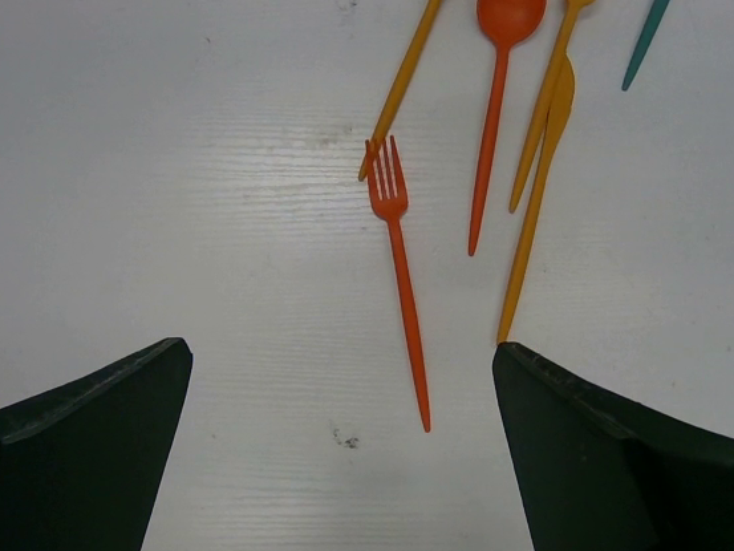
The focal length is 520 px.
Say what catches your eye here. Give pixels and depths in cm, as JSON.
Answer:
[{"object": "red spoon", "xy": [510, 5], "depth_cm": 31.5}, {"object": "orange knife", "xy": [531, 219], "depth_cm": 31.4}, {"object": "red-orange fork", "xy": [401, 278], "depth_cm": 31.0}]

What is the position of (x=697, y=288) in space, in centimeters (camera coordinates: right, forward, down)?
(19.8, 31.0, 0.8)

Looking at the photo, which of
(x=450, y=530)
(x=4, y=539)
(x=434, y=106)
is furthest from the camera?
(x=434, y=106)

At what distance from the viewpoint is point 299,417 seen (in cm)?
30.8

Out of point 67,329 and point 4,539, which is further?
point 67,329

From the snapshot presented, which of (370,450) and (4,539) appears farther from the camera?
(370,450)

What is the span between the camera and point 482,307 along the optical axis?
1.024 feet

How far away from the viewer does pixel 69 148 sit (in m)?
0.327

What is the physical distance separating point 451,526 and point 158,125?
0.304 metres

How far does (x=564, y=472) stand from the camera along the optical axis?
99 millimetres

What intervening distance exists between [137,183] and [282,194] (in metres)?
0.092

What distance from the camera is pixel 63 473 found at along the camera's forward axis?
86 mm

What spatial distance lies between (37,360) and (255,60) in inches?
9.13

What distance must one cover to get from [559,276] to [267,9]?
247 mm

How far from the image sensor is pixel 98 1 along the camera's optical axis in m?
0.335

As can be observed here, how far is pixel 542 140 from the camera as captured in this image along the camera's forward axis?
0.320 metres

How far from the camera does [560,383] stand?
0.351ft

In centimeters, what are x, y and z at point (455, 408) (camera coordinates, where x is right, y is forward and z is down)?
(5.3, 30.7, 7.9)
